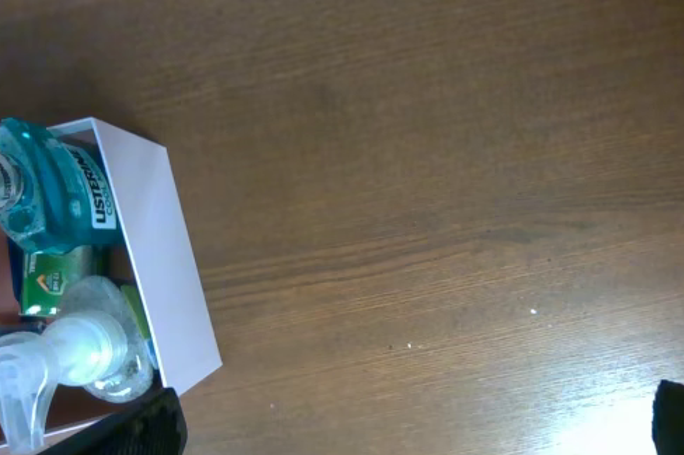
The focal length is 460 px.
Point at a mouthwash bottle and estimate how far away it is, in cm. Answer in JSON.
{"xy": [32, 178], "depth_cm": 24.5}
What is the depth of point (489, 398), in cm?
38.8
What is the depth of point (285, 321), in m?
0.384
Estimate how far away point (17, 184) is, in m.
0.235
